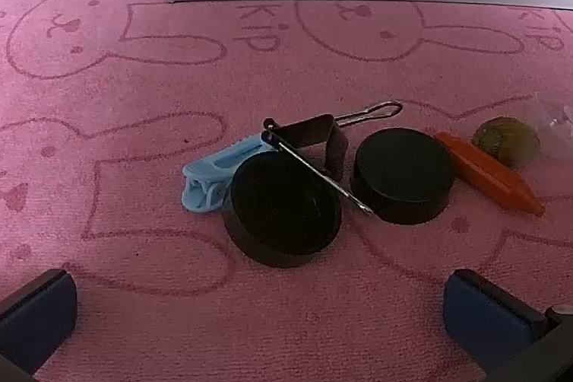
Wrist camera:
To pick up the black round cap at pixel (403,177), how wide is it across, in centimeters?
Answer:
I'd estimate 3.2 centimeters.
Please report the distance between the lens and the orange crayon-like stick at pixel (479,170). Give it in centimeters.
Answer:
I'd say 17.8 centimeters.
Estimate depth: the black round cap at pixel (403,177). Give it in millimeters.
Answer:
Looks like 176 millimeters.
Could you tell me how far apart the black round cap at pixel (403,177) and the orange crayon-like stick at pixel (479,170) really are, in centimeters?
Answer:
My estimate is 2.7 centimeters.
